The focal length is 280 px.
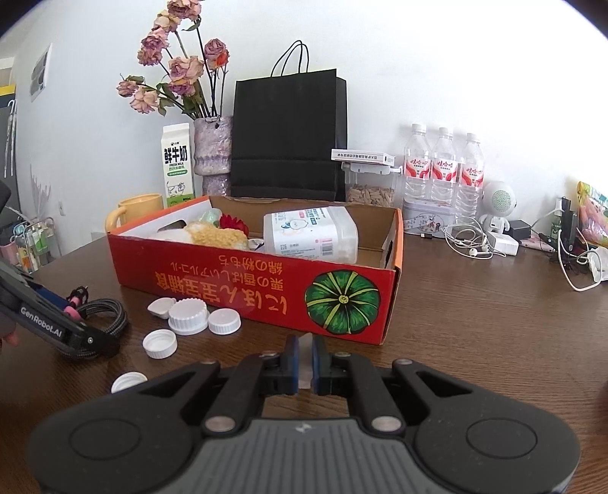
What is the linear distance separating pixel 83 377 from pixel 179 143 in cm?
58.5

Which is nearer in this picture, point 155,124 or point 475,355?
point 475,355

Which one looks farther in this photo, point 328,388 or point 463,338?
point 463,338

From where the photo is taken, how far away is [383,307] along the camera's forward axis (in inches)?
8.12

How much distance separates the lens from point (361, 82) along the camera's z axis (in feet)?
1.760

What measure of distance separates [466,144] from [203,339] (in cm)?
62.1

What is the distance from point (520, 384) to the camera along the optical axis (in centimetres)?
16.7

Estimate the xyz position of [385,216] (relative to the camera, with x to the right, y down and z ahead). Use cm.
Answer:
(11.7, -8.4, 39.1)

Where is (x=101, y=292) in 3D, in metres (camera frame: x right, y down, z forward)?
(-0.263, 0.023, 0.296)

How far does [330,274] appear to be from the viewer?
0.681 ft

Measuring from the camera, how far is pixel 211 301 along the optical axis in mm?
261

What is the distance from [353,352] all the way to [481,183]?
512 mm

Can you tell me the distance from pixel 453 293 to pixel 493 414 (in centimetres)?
28.8

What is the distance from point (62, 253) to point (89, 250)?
145.6cm

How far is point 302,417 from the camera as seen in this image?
0.163 metres

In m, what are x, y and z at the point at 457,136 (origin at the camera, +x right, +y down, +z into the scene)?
(0.336, -0.305, 0.505)

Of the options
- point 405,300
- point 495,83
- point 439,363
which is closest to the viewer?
point 439,363

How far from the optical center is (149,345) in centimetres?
20.3

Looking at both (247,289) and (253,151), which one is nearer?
(247,289)

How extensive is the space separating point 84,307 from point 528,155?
33.68 inches

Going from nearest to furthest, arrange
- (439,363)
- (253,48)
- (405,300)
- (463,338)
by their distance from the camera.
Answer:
1. (439,363)
2. (463,338)
3. (405,300)
4. (253,48)

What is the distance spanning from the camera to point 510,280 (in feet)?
1.109

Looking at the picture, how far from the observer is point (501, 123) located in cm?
46.1
